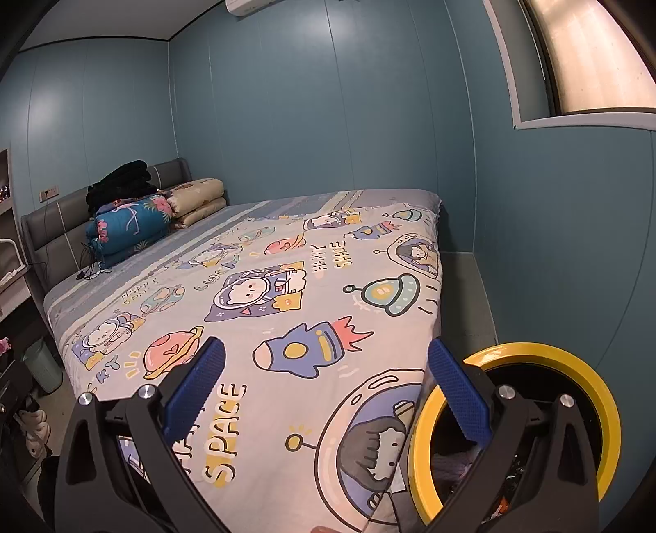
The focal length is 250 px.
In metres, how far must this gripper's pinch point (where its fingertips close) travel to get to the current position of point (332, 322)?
0.357

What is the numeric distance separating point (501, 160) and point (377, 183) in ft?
3.077

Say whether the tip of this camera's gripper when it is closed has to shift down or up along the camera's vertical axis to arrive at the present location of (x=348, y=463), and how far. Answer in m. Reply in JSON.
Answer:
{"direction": "down", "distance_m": 0.189}

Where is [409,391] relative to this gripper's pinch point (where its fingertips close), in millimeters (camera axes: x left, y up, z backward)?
(-113, -139, -182)

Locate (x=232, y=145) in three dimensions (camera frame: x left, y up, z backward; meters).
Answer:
(0.835, 1.065, -1.918)

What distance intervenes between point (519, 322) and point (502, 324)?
0.205 metres

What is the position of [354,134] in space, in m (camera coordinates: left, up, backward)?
(-0.182, 0.912, -1.563)

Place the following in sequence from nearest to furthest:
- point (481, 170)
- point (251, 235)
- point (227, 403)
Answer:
point (227, 403) < point (251, 235) < point (481, 170)

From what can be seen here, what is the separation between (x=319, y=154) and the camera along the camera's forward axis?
1719 mm

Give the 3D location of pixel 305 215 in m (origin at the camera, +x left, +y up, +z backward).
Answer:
(0.115, 0.266, -1.279)

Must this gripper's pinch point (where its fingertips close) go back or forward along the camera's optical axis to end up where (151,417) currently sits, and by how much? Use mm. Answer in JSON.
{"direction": "back", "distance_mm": 74}

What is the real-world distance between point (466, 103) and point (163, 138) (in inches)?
107.80

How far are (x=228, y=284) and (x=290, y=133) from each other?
1455 millimetres

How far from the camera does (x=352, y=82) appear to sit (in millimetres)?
1382

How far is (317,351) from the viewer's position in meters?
0.416

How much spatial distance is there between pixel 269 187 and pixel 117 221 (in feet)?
4.073

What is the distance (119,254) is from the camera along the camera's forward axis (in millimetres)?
1206

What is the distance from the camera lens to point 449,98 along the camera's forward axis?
121.3 centimetres

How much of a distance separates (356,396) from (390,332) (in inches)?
5.76

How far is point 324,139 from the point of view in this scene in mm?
1654

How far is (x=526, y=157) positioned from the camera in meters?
0.573

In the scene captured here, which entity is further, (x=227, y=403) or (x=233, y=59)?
(x=233, y=59)

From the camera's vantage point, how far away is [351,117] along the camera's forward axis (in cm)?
151.2

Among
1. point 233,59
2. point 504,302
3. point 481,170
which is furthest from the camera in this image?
point 233,59

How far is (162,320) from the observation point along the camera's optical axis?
22.46 inches

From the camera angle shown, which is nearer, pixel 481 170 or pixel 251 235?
pixel 251 235

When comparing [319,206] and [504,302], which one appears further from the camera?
[319,206]
